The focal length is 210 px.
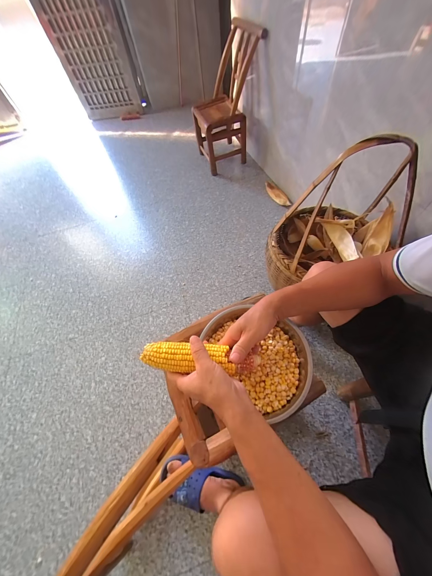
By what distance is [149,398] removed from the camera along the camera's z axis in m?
0.774

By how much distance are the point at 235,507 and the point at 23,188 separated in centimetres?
204.9

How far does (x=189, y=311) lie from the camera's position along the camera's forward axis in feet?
3.099

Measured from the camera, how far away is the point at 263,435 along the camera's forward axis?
0.930ft

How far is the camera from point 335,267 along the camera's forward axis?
0.395 m

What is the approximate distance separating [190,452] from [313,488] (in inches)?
8.94

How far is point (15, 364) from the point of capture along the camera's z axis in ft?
2.838

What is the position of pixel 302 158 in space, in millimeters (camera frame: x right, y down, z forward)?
(409, -609, 1000)

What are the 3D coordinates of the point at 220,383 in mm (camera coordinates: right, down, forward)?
(7, 139, 309)

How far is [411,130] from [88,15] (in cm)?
203.4

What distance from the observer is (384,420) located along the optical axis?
0.429 m

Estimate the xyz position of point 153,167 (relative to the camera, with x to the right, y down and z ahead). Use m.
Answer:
(-0.445, -0.860, 1.514)

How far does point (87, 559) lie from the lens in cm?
34.4

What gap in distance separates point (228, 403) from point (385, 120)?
0.852 metres

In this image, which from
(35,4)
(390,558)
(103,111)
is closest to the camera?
(390,558)

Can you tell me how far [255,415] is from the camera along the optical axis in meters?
0.300

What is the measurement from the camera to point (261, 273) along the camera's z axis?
1.012 metres

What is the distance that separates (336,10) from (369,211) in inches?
74.08

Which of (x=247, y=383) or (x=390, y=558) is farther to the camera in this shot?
(x=247, y=383)

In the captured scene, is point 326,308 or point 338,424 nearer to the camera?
point 326,308

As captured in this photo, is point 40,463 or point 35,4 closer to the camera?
point 40,463

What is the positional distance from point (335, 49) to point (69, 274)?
2.404m

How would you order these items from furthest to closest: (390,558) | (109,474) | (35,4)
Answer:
1. (35,4)
2. (109,474)
3. (390,558)
